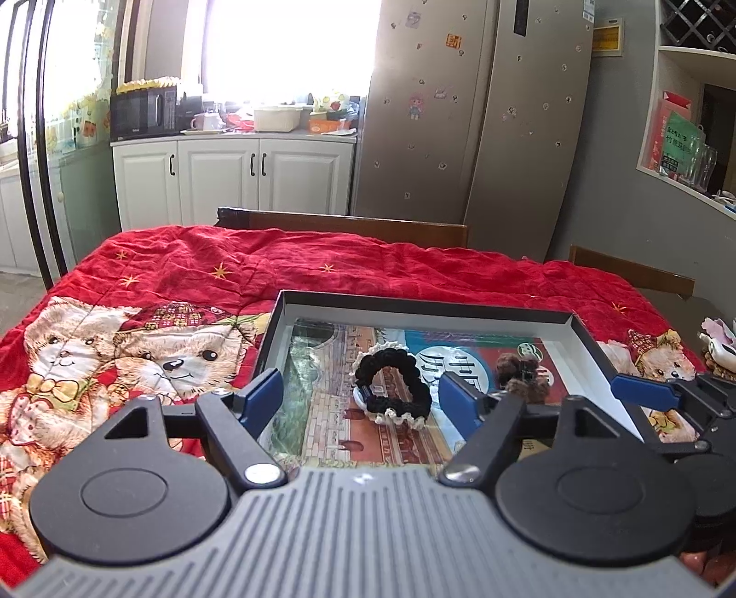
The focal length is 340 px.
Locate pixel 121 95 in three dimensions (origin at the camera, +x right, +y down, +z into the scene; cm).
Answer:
(-130.6, -105.8, 126.4)

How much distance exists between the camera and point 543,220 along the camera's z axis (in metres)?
1.352

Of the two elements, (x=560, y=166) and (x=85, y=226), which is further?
(x=85, y=226)

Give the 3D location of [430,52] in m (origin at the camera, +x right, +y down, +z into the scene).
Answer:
(0.240, -0.866, 0.997)

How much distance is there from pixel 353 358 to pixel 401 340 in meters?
0.052

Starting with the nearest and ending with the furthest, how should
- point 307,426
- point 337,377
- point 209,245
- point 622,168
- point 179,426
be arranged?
1. point 179,426
2. point 307,426
3. point 337,377
4. point 209,245
5. point 622,168

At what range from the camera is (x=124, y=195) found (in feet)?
5.082

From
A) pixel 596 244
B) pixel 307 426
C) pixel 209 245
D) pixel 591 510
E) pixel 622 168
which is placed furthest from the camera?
pixel 596 244

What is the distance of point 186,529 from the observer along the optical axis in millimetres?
39

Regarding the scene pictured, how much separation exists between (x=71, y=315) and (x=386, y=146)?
115.0 cm

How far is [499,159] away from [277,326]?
1.243 meters

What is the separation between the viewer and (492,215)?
1335 millimetres

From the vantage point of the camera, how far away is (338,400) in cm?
25.4

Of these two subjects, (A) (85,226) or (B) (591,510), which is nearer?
(B) (591,510)

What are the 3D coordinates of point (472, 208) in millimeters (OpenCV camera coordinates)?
(439, -343, 1319)

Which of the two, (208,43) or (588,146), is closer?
(588,146)

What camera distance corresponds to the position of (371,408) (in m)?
0.231

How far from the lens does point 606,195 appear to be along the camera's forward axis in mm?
1094

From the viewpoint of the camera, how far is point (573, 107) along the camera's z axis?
108.8cm

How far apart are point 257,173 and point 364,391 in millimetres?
1557

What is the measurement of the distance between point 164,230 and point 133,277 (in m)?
0.130

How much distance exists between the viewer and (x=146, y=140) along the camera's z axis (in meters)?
1.390

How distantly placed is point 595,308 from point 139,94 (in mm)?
2037
